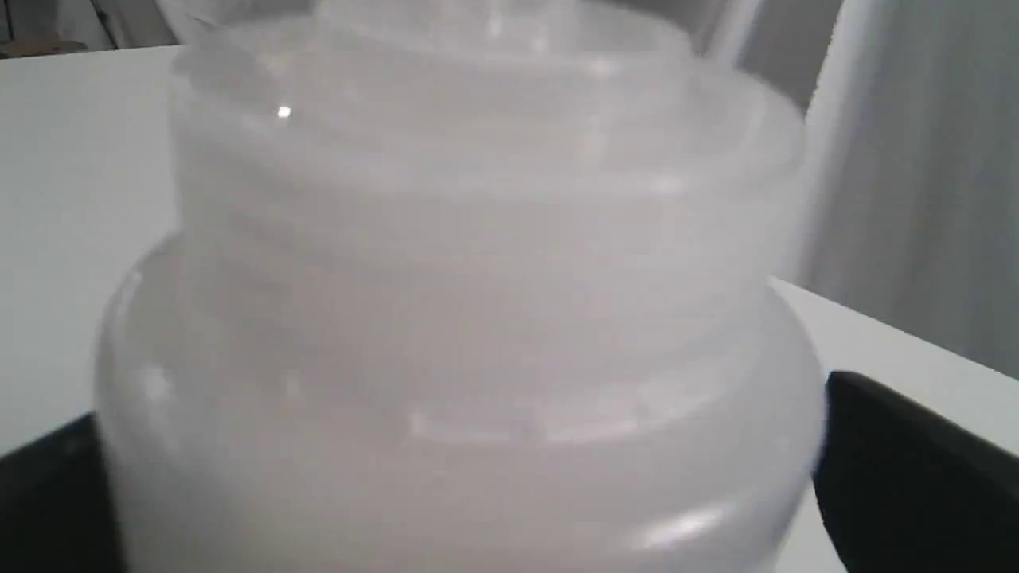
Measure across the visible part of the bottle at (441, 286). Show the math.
Physical size ≈ 34.7 cm
Edge pixels: (122, 286), (767, 286)
Apparent size = 767 − 122 = 645 px
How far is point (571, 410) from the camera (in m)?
0.29
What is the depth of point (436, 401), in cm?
28.3
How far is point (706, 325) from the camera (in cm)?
37.8
